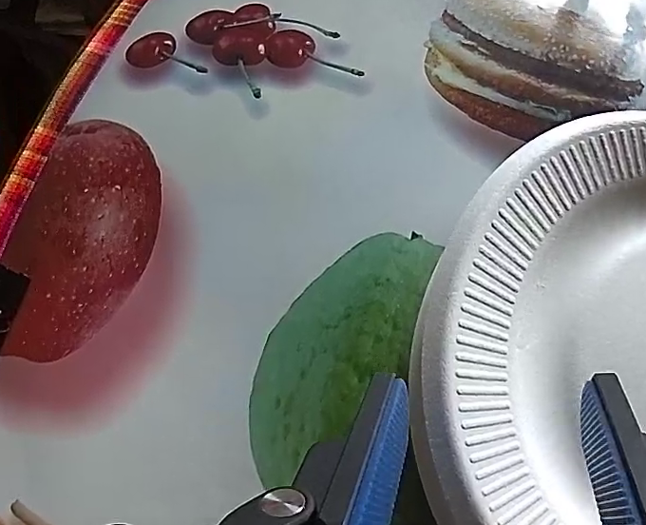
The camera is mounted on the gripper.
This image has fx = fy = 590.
Q1. is the camera less than 14 cm away from the table at pixel <266, 211>
Answer yes or no.
A1. no

Q2. is the camera less than 10 cm away from pixel <180, 172>
Answer yes or no.
A2. no

Q3. is the camera less than 42 cm away from pixel <278, 193>
Answer yes or no.
A3. yes

Q4. is the camera less than 7.7 cm away from pixel <352, 307>
Answer yes or no.
A4. no

Q5. is the camera less than 6 cm away from pixel <371, 465>
Answer yes or no.
A5. no

Q6. is the camera less than 6 cm away from pixel <555, 468>
Answer yes or no.
A6. no

Q7. Quick sanity check: pixel <101, 132> more than 9 cm out from the camera? Answer yes or no.
A7. yes

Q8. how far between pixel <283, 377> and the table at pixel <266, 211>
Report lengths in centimetres. Just the number.
A8. 5.0

